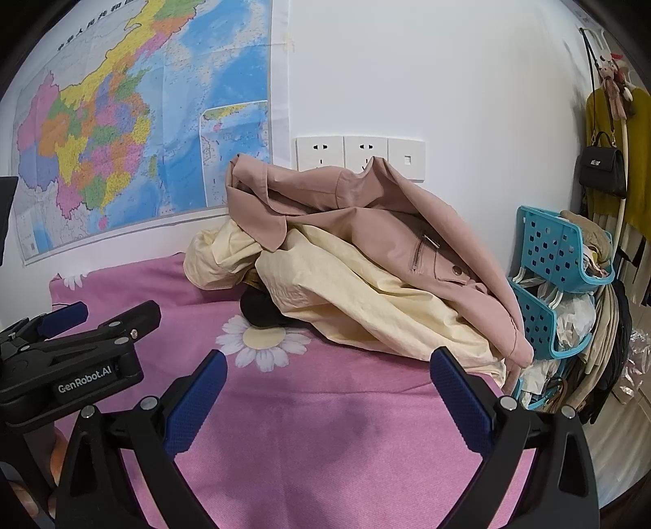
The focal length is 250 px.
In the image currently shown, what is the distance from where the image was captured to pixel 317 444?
0.19 metres

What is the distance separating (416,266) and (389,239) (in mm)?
45

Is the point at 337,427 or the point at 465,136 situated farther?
the point at 465,136

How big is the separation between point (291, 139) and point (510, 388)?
1.768ft

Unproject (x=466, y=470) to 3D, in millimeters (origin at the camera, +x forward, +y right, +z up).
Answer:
(146, 116, -159)

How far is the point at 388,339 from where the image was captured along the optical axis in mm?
229

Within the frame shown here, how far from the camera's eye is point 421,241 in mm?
280

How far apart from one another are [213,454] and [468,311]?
281 millimetres

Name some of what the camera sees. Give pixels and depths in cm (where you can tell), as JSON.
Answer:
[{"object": "dusty-pink jacket", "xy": [386, 228], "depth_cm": 29.0}, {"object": "pink daisy sheet", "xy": [326, 427], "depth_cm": 20.9}, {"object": "black handbag", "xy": [601, 166]}, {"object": "pale yellow garment", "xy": [345, 296], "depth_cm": 24.1}, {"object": "large map", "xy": [141, 122], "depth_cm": 33.4}]

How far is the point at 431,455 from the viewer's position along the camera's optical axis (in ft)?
0.56

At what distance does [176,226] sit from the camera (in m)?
0.43

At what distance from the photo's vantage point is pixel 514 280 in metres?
0.56

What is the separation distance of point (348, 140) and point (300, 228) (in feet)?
0.74

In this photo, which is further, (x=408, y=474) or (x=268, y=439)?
(x=268, y=439)

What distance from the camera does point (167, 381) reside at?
0.824 ft

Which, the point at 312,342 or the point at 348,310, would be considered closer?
the point at 348,310

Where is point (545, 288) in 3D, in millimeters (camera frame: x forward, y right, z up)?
(475, 551, -19)

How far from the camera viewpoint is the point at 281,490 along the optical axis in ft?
0.49
